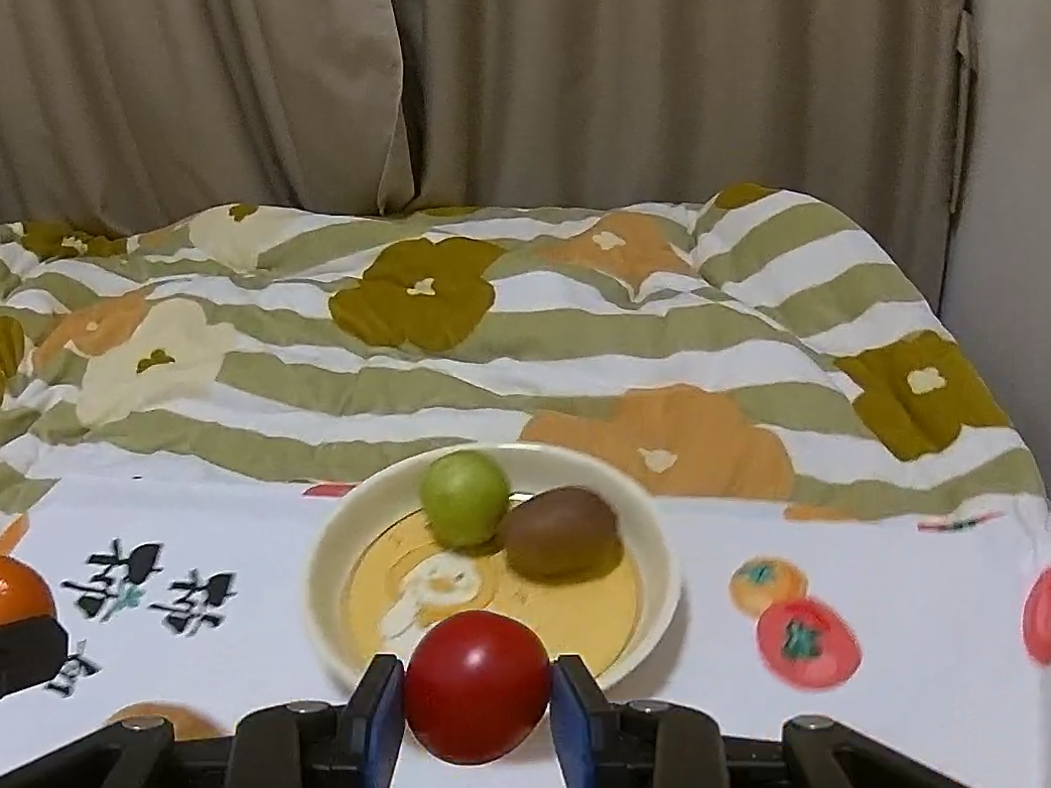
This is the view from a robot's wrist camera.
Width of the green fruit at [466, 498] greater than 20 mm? yes
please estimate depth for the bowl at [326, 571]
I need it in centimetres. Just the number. 41.0
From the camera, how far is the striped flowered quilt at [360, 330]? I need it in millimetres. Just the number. 1024
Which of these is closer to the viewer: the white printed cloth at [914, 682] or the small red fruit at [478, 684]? small red fruit
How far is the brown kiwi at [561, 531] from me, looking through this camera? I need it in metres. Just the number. 0.400
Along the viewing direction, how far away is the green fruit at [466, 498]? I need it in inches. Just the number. 16.4
